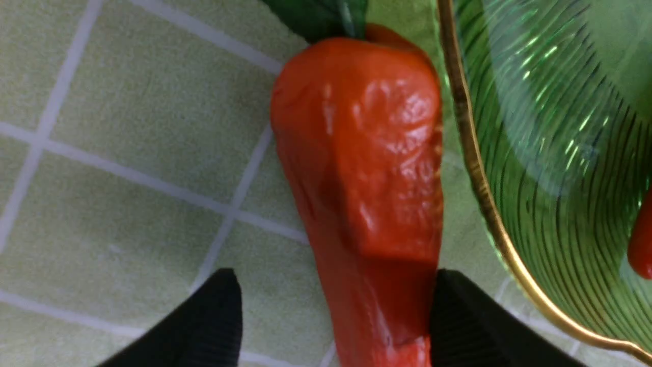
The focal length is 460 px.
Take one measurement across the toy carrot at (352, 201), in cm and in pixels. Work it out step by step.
Real size ≈ 3.4 cm
Endpoints: (296, 202), (442, 200)
Size in the image = sqrt((442 - 296)^2 + (202 - 200)^2) = 146 px
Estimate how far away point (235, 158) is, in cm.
12.2
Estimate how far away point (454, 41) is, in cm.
9.6
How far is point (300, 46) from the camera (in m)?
0.120
